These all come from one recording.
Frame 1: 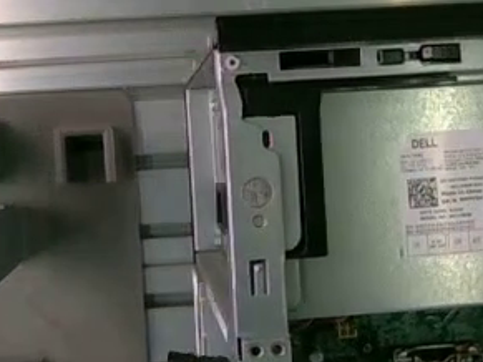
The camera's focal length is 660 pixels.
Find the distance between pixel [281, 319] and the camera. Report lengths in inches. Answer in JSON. {"result_in": 8.4}
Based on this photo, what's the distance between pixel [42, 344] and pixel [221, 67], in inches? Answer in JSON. {"result_in": 8.9}
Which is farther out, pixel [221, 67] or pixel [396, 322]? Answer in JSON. {"result": "pixel [396, 322]"}
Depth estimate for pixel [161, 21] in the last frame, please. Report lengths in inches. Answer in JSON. {"result_in": 14.7}
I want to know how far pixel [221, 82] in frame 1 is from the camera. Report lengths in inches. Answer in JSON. {"result_in": 8.3}
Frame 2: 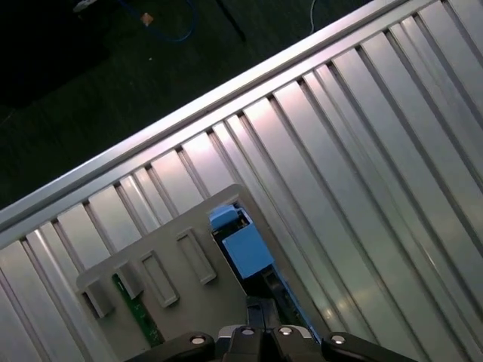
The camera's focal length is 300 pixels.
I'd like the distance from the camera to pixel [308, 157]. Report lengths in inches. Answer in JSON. {"result_in": 13.3}
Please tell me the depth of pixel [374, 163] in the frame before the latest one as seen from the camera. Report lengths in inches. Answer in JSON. {"result_in": 9.0}
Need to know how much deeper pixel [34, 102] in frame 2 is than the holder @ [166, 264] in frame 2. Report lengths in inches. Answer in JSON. {"result_in": 32.2}
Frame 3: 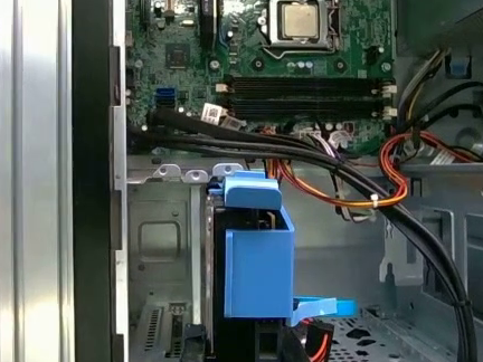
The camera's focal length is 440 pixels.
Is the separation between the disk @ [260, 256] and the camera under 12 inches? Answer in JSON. {"result": true}
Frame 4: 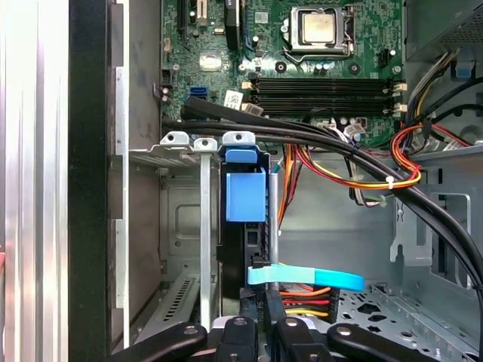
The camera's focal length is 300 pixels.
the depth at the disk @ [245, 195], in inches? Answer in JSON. {"result_in": 6.3}
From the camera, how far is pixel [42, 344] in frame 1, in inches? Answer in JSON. {"result_in": 14.4}
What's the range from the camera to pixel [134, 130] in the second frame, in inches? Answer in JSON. {"result_in": 44.5}
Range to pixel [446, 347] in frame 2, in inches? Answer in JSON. {"result_in": 13.0}
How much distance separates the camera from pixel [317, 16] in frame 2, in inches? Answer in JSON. {"result_in": 46.1}
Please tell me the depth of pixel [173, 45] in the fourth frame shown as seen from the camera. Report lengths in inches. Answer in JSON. {"result_in": 11.7}
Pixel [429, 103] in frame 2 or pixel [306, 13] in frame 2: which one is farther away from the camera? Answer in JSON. {"result": "pixel [306, 13] in frame 2"}
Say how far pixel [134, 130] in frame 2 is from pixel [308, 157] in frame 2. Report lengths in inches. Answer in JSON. {"result_in": 37.2}
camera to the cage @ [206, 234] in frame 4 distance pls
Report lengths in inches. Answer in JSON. {"result_in": 6.3}
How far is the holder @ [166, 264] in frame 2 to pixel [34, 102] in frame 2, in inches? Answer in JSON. {"result_in": 45.7}
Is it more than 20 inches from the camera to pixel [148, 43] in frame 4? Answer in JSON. {"result": false}
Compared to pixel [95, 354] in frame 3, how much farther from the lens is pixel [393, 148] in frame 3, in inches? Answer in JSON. {"result_in": 6.5}
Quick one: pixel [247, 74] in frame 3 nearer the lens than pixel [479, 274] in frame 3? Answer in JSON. {"result": false}
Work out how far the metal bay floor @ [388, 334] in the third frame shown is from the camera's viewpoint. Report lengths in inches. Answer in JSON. {"result_in": 14.4}
